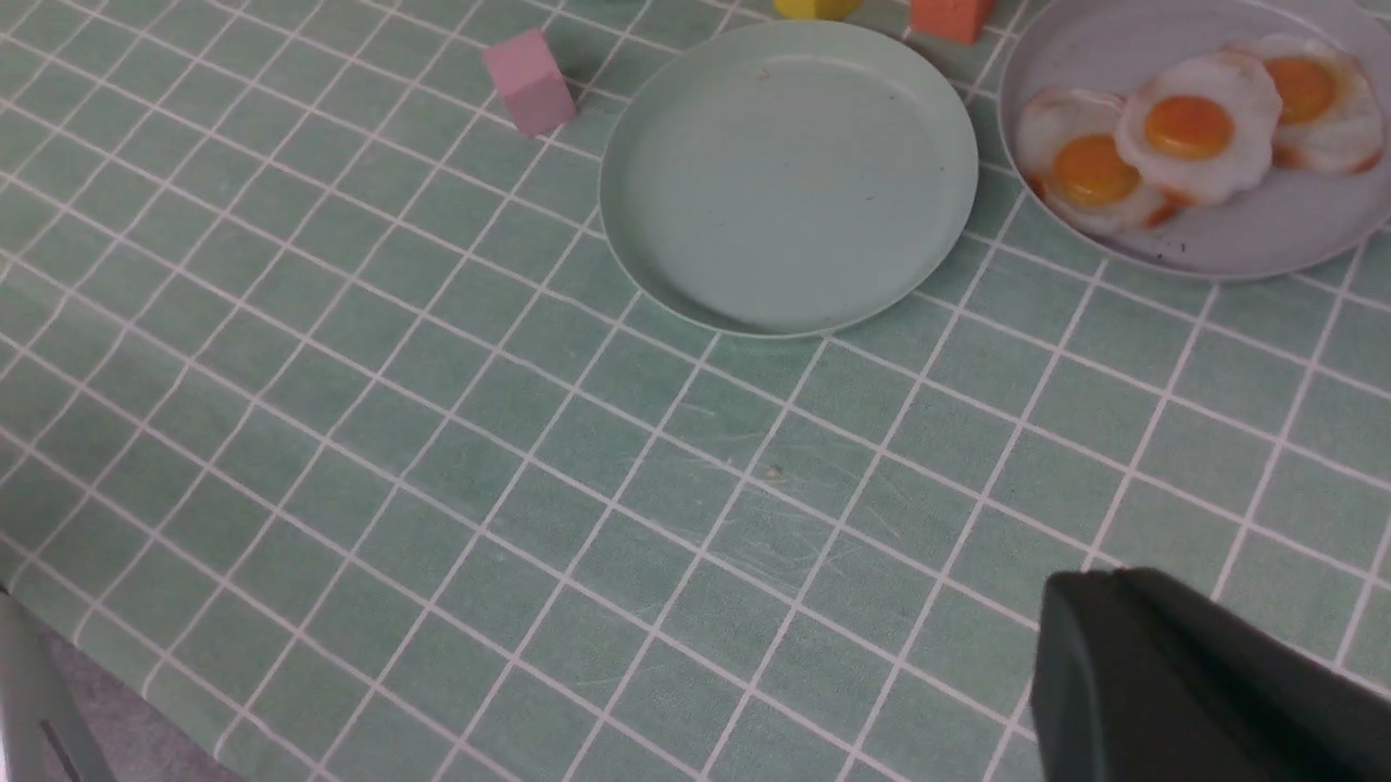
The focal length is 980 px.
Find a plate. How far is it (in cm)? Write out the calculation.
Position in the image: (789, 172)
Edge pixels: (600, 179), (976, 179)
Size in pixels = 976 - 600 = 376 px
Real size ≈ 18.8 cm
Distance from the camera = focal length × real size / size in pixels = 980 × 18.8 / 376 = 49.0 cm
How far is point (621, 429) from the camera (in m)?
0.467
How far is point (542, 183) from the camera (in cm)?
53.3
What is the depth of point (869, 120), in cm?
51.3
